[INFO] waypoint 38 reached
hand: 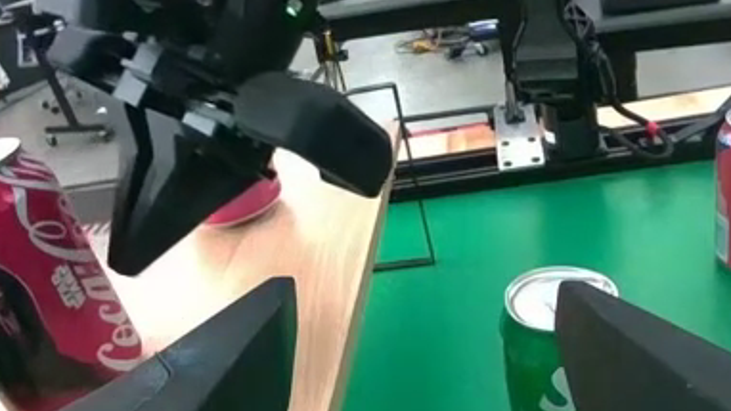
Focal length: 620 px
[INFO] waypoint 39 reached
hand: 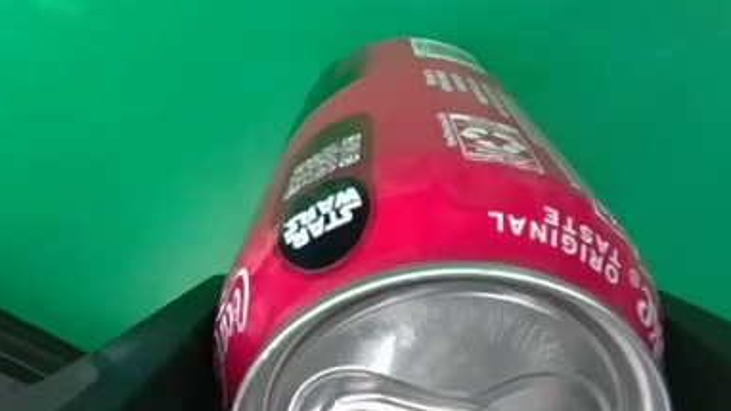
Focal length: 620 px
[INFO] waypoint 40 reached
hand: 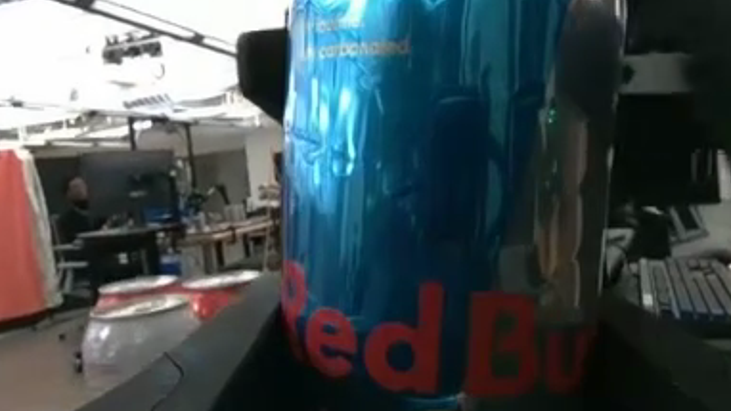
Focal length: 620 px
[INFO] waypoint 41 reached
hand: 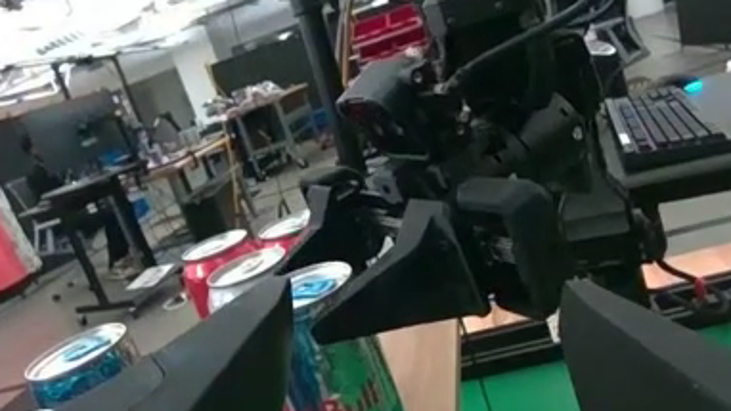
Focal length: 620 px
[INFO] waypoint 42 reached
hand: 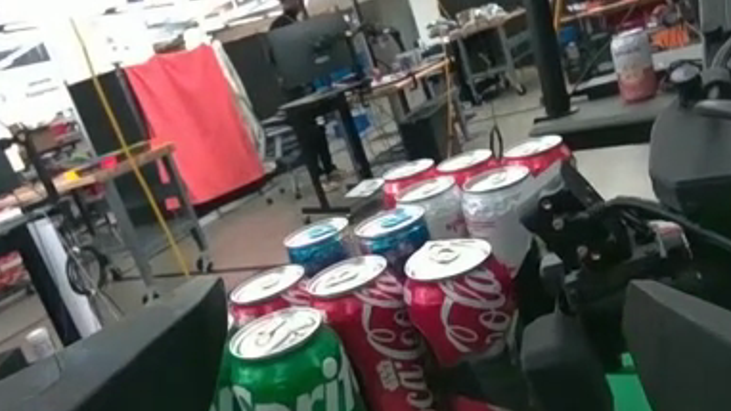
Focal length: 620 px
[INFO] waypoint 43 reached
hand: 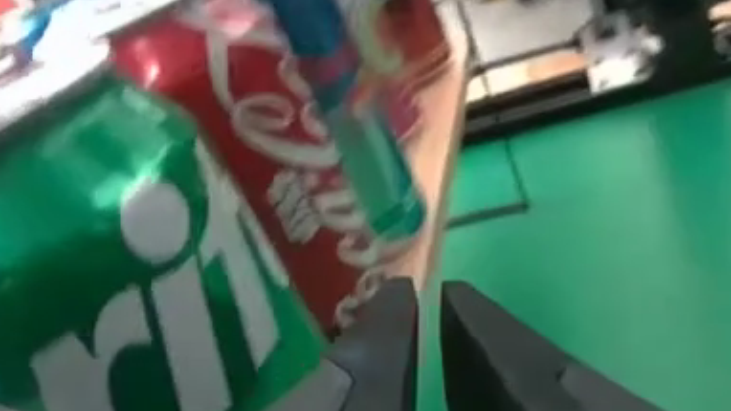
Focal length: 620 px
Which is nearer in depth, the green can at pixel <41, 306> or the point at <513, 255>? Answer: green can at pixel <41, 306>
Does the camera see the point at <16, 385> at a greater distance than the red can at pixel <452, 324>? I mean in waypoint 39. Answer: yes
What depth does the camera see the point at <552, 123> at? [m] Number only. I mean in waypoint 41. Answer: 0.35
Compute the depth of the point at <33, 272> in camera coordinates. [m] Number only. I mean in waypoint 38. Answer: 0.25
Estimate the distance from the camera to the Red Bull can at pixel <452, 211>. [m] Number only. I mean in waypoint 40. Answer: 0.08
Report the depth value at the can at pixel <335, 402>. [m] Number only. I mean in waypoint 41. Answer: 0.30
